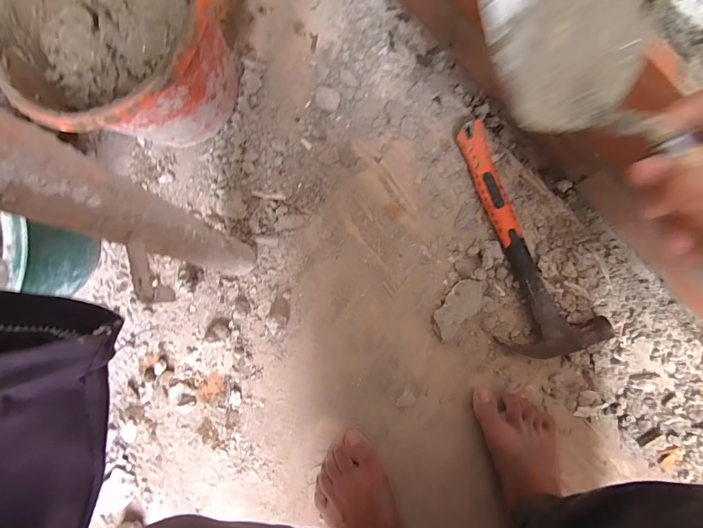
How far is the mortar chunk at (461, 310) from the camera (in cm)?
48.0
